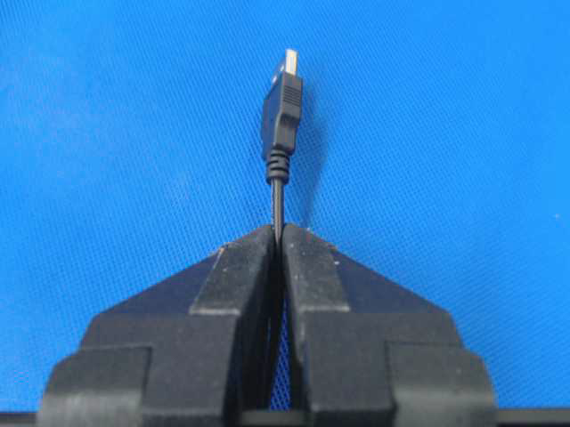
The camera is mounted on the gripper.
Operator: Roughly how much farther back than the spot at pixel (367, 329) is the spot at pixel (541, 155)? I need it in mm. Answer in a sentence.
Robot: Depth-wise, the spot at pixel (541, 155) exceeds the spot at pixel (367, 329) by 93 mm.
Operator: Can you tell how far the spot at pixel (189, 349) is from the camera? I need it in mm. Answer in a sentence.
Robot: From the viewpoint of this photo, the spot at pixel (189, 349) is 79 mm away.
Operator: Quick sanity check: the spot at pixel (191, 267) more than 50 mm out from the camera? Reply YES or NO.
Robot: YES
